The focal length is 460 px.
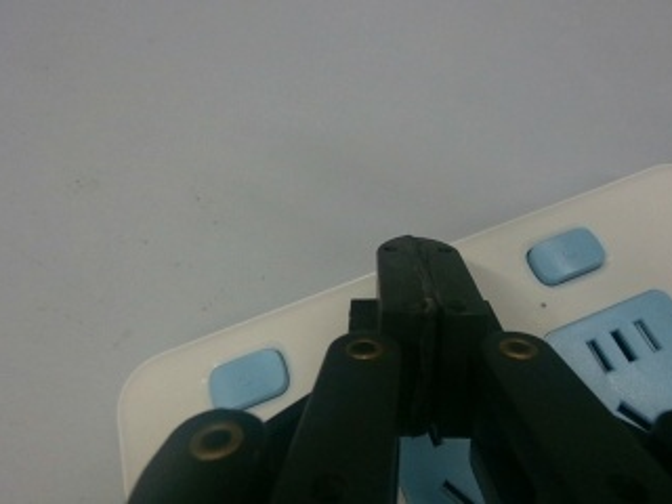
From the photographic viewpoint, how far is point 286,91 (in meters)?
0.194

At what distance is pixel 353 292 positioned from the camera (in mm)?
113

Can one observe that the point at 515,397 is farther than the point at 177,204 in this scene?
No

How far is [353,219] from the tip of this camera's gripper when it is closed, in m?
0.053

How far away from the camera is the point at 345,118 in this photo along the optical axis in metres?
0.183

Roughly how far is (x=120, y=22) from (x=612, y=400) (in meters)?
0.259

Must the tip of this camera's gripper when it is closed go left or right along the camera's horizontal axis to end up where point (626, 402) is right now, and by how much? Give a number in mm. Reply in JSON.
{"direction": "right", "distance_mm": 45}

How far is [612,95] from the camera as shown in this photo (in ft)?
0.558

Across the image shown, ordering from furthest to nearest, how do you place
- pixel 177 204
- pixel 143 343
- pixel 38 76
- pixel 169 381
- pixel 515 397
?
1. pixel 38 76
2. pixel 177 204
3. pixel 143 343
4. pixel 169 381
5. pixel 515 397

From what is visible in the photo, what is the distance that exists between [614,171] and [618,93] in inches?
1.54

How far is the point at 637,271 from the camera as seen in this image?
4.21 inches

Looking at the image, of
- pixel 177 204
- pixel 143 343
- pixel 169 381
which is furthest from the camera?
pixel 177 204

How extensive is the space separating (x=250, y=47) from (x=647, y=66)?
17.0 centimetres

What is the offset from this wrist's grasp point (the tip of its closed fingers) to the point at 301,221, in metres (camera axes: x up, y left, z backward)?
(0.017, 0.030, -0.051)

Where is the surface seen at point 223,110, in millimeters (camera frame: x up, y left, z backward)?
(59, 46, -194)

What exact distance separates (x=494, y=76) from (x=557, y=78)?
0.082 ft

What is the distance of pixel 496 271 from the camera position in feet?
0.369

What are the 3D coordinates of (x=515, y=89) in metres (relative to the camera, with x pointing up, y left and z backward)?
(0.066, -0.072, -0.178)

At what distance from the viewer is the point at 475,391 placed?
7.1cm

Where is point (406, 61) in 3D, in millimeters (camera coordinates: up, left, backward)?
(81, -30, -193)

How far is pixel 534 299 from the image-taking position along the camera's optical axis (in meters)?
0.108

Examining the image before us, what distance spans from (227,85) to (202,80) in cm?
1.2

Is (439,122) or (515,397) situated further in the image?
(439,122)

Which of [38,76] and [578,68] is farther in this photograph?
[38,76]

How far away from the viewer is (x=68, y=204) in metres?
0.181

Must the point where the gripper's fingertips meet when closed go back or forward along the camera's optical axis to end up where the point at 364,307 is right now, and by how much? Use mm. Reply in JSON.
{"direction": "back", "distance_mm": 23}

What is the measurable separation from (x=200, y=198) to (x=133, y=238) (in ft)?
0.089
